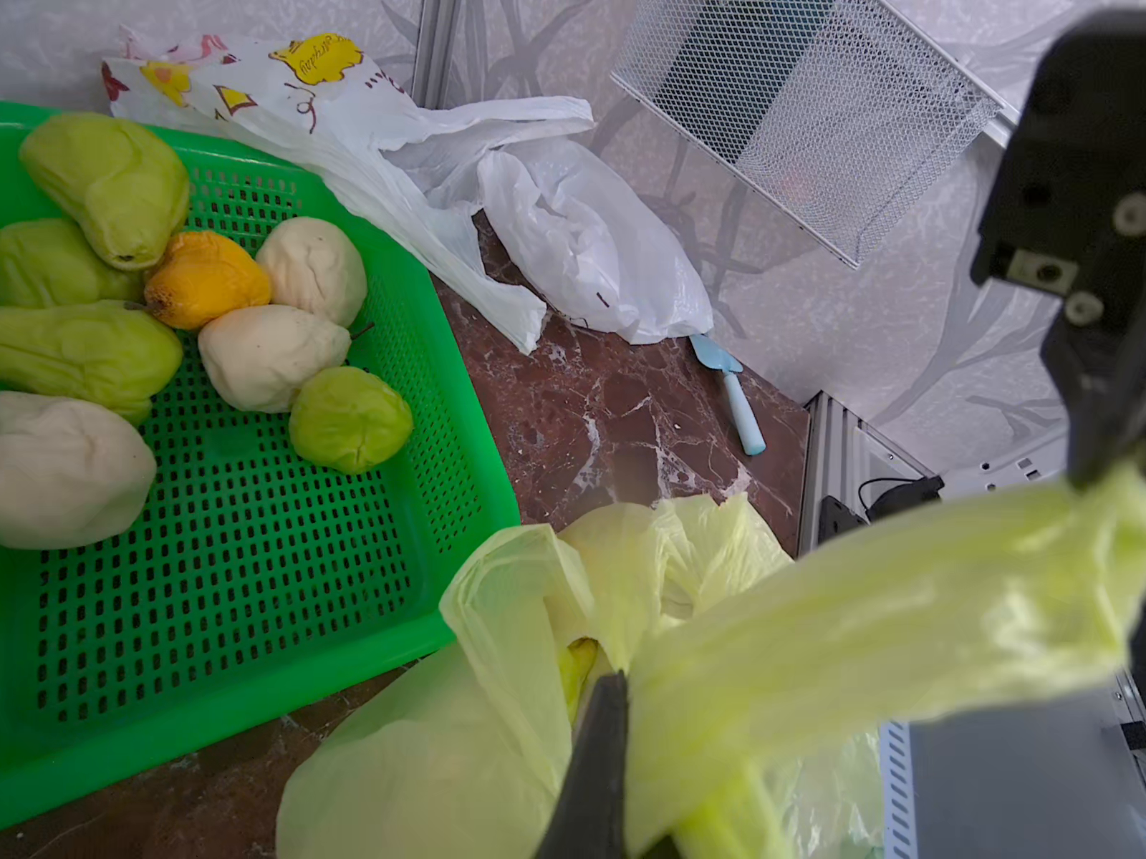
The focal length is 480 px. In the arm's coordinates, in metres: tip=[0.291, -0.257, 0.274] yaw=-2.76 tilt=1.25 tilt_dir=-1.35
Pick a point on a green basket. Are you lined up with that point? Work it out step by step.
Green basket: pixel (208, 668)
Going straight down, the gripper lands at: (432, 828)
Error right in the image ~ -0.137 m
Error up in the image ~ 0.061 m
Image right, in the arm's axes = (cos(yaw), sin(yaw)) = (cos(-2.76), sin(-2.76)) = (-0.928, -0.372)
Image up, in the arm's axes = (-sin(yaw), cos(yaw)) = (0.372, -0.928)
Move = error right * image right + error up * image up = -0.137 * (-0.928, -0.372) + 0.061 * (0.372, -0.928) = (0.150, -0.006) m
New position = tip + move = (0.291, -0.257) + (0.150, -0.006) = (0.441, -0.263) m
Length of the move = sqrt(0.150**2 + (-0.006)**2) = 0.150 m
Lined up (within 0.02 m)? 0.150 >= 0.02, so no
